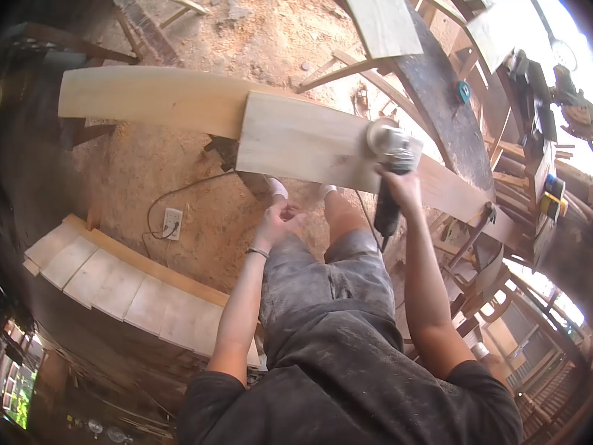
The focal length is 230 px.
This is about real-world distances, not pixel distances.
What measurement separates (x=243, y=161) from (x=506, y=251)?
265.1cm

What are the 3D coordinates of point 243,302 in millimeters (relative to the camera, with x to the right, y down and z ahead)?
(-108, 162, 434)

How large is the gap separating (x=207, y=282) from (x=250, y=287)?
1.12 meters

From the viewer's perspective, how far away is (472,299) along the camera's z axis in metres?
1.44

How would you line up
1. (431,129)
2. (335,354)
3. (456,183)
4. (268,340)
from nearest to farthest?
(335,354), (268,340), (431,129), (456,183)

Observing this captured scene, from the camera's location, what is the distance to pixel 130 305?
0.80 m

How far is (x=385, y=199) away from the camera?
1.660 ft

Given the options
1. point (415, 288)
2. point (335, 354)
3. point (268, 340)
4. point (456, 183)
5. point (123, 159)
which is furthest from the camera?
point (123, 159)

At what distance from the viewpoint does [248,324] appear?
42.2 cm

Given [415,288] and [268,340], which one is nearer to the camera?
[415,288]

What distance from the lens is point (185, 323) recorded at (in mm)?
950

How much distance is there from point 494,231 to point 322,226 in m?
1.02

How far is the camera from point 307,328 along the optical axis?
399 millimetres

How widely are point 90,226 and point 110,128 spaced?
0.58m

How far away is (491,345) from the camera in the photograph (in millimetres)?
2473

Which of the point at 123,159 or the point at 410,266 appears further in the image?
the point at 123,159

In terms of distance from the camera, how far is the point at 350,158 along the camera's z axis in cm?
49.9

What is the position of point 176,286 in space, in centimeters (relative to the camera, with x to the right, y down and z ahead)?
(-70.6, 37.2, 117.7)

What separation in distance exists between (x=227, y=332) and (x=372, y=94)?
50.22 inches

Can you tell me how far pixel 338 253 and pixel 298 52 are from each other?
1.00 metres

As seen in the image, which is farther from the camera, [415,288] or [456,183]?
[456,183]

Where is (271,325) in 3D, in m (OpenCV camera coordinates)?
(-0.054, 0.228, 0.466)

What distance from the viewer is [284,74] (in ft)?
3.17
